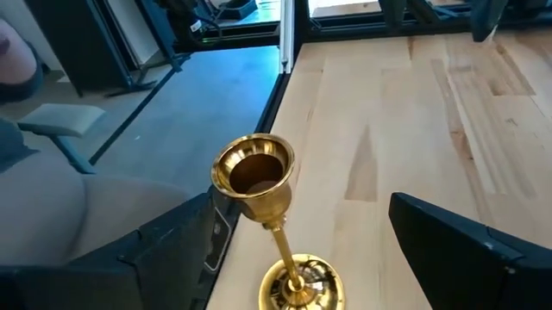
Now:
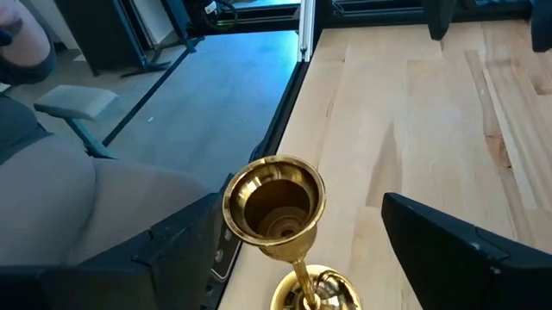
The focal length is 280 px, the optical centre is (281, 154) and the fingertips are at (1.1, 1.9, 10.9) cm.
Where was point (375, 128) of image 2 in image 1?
[352, 131]
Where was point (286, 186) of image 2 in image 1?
[265, 161]
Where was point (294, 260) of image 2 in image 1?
[274, 226]
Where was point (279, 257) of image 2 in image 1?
[259, 217]
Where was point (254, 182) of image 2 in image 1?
[238, 155]
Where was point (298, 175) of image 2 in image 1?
[273, 148]
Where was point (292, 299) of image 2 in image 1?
[278, 286]
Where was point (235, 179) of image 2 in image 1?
[222, 151]
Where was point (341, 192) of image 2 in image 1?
[323, 188]
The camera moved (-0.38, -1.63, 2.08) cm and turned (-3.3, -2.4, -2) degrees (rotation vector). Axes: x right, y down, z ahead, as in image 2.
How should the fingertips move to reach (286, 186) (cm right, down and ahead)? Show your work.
Match in image 1: (265, 161)
Lens distortion: small
Without the rotation = (265, 161) rotated by (3.3, 2.4, 2) degrees = (277, 145)
Shift in y = 145 - 186 = -41 px
Pixels from centre = 145 - 154 = -9 px
Depth = (focal length * move down - pixels from centre * move ahead) / shift = (280 * (-1.63) - (-9) * 2.08) / (-41) = (-456.4 - (-18.72)) / (-41) = -437.68 / (-41) = 10.7 cm
Right of the camera = (x - centre x) * depth / focal length = (286 - 281) * 10.7 / 280 = 0.2 cm
Down from the camera = (y - centre y) * depth / focal length = (186 - 154) * 10.7 / 280 = 1.2 cm
Offset = (right, down, depth) - fingertips = (0.2, 1.2, 10.7) - (1.1, 1.9, 10.9) = (-0.9, -0.7, -0.2) cm
Is that point where the fingertips would close? yes
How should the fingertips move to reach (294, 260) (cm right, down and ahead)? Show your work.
Match in image 1: (274, 226)
Lens distortion: small
Without the rotation = (274, 226) rotated by (3.3, 2.4, 2) degrees = (284, 209)
Shift in y = 209 - 260 = -51 px
Pixels from centre = 209 - 154 = 55 px
Depth = (focal length * move down - pixels from centre * move ahead) / shift = (280 * (-1.63) - 55 * 2.08) / (-51) = (-456.4 - 114.4) / (-51) = -570.8 / (-51) = 11.2 cm
Right of the camera = (x - centre x) * depth / focal length = (294 - 281) * 11.2 / 280 = 0.5 cm
Down from the camera = (y - centre y) * depth / focal length = (260 - 154) * 11.2 / 280 = 4.2 cm
Offset = (right, down, depth) - fingertips = (0.5, 4.2, 11.2) - (1.1, 1.9, 10.9) = (-0.6, 2.3, 0.3) cm
Is that point where the fingertips would close? no
